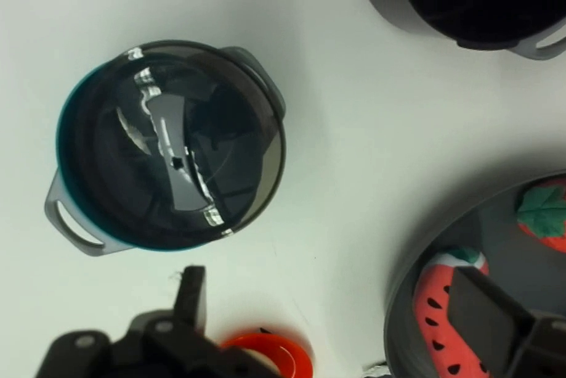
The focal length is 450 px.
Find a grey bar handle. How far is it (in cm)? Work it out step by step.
Pixel: (111, 245)
Endpoints: (48, 191), (110, 253)
Size in pixels = sqrt((110 - 48)^2 + (253 - 191)^2) = 88 px
Actual size: about 5.0 cm
Depth = focal length * actual size / size in pixels = 450 * 5.0 / 88 = 25.6 cm
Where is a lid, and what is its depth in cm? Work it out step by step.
Pixel: (172, 142)
Endpoints: (64, 178), (277, 111)
Size in pixels = sqrt((277 - 64)^2 + (178 - 111)^2) = 223 px
Actual size: about 12.3 cm
Depth = focal length * actual size / size in pixels = 450 * 12.3 / 223 = 24.8 cm
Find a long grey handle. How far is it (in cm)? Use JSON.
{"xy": [528, 50], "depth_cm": 23.6}
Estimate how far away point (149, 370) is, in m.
0.11
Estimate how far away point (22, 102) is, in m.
0.31
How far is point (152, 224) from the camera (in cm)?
26.2
